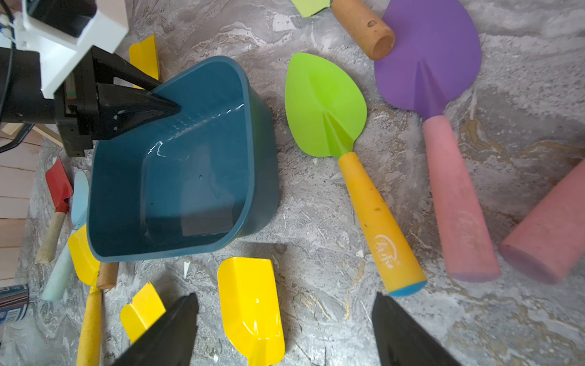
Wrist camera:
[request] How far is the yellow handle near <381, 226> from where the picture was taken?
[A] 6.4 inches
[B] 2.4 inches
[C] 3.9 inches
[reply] A
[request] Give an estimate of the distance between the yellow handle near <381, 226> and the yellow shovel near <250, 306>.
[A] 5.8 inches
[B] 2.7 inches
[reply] A
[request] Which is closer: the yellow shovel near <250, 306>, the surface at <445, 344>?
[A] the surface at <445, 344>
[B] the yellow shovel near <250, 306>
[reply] A
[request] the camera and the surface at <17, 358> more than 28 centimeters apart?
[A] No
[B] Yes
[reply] B
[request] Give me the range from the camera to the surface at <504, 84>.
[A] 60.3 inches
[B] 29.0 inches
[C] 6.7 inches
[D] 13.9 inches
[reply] C
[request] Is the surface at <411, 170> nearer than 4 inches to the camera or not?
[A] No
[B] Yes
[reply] A
